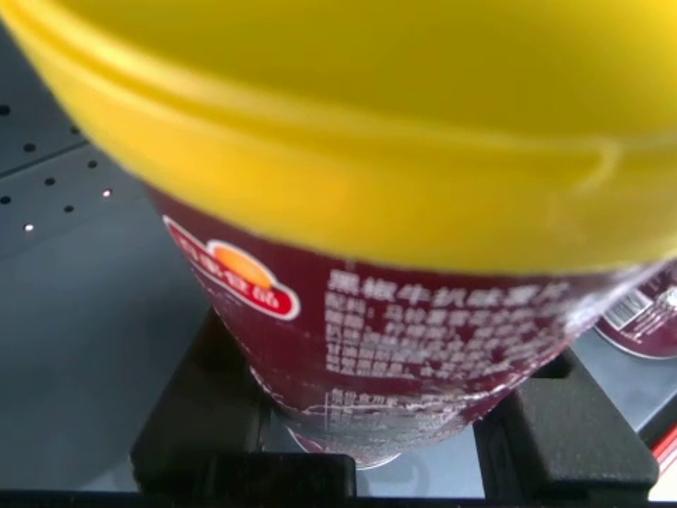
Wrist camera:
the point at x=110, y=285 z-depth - 273 mm
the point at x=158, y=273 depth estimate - 281 mm
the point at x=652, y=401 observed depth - 250 mm
